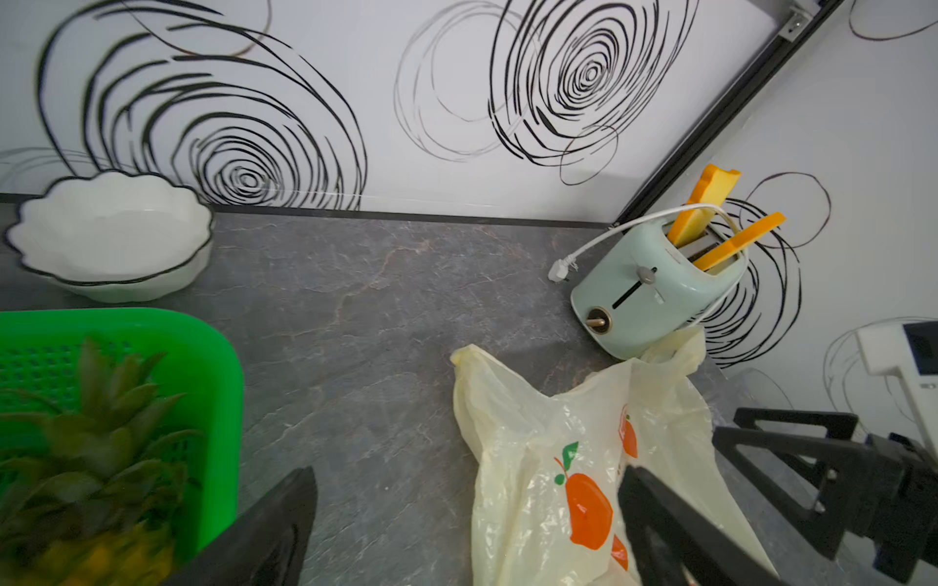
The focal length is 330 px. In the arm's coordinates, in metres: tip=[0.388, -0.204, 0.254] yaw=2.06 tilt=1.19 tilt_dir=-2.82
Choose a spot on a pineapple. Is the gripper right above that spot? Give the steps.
Pineapple: at (93, 499)
Where the gripper would land: (353, 549)
Offset right in the picture: about -0.151 m
Offset up in the picture: about 0.011 m
Picture right, in the arm's axes = (cos(yaw), sin(yaw)) = (cos(2.06), sin(2.06)) = (-0.470, 0.883)
Picture up, in the arm's axes = (-sin(yaw), cos(yaw)) = (-0.883, -0.470)
Move = offset right * picture right + offset up * picture up = -0.151 * (-0.470, 0.883) + 0.011 * (-0.883, -0.470) = (0.061, -0.139) m
New position = tip + move = (0.388, -0.204) + (0.061, -0.139) = (0.449, -0.343) m
Length of the move = sqrt(0.061^2 + (-0.139)^2) = 0.152 m
Lined up (within 0.02 m)? 0.152 >= 0.02, so no
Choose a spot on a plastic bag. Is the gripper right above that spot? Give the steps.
Plastic bag: at (555, 448)
Where the gripper would land: (353, 549)
Offset right in the picture: about 0.147 m
Offset up in the picture: about 0.065 m
Picture right, in the arm's axes = (cos(yaw), sin(yaw)) = (cos(2.06), sin(2.06)) = (-0.470, 0.883)
Picture up, in the arm's axes = (-sin(yaw), cos(yaw)) = (-0.883, -0.470)
Move = offset right * picture right + offset up * picture up = 0.147 * (-0.470, 0.883) + 0.065 * (-0.883, -0.470) = (-0.126, 0.099) m
New position = tip + move = (0.388, -0.204) + (-0.126, 0.099) = (0.262, -0.105) m
Length of the move = sqrt((-0.126)^2 + 0.099^2) = 0.160 m
Lined up (within 0.02 m)? 0.160 >= 0.02, so no
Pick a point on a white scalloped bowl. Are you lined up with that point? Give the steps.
White scalloped bowl: at (115, 233)
Where the gripper would land: (353, 549)
Offset right in the picture: about -0.290 m
Offset up in the picture: about 0.240 m
Picture right, in the arm's axes = (cos(yaw), sin(yaw)) = (cos(2.06), sin(2.06)) = (-0.470, 0.883)
Picture up, in the arm's axes = (-sin(yaw), cos(yaw)) = (-0.883, -0.470)
Move = offset right * picture right + offset up * picture up = -0.290 * (-0.470, 0.883) + 0.240 * (-0.883, -0.470) = (-0.076, -0.369) m
New position = tip + move = (0.388, -0.204) + (-0.076, -0.369) = (0.312, -0.573) m
Length of the move = sqrt((-0.076)^2 + (-0.369)^2) = 0.377 m
Lined up (within 0.02 m)? 0.377 >= 0.02, so no
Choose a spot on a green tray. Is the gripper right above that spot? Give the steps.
Green tray: at (203, 346)
Where the gripper would land: (353, 549)
Offset right in the picture: about -0.140 m
Offset up in the picture: about 0.104 m
Picture right, in the arm's axes = (cos(yaw), sin(yaw)) = (cos(2.06), sin(2.06)) = (-0.470, 0.883)
Picture up, in the arm's axes = (-sin(yaw), cos(yaw)) = (-0.883, -0.470)
Move = offset right * picture right + offset up * picture up = -0.140 * (-0.470, 0.883) + 0.104 * (-0.883, -0.470) = (-0.026, -0.172) m
New position = tip + move = (0.388, -0.204) + (-0.026, -0.172) = (0.362, -0.376) m
Length of the move = sqrt((-0.026)^2 + (-0.172)^2) = 0.174 m
Lined up (within 0.02 m)? 0.174 >= 0.02, so no
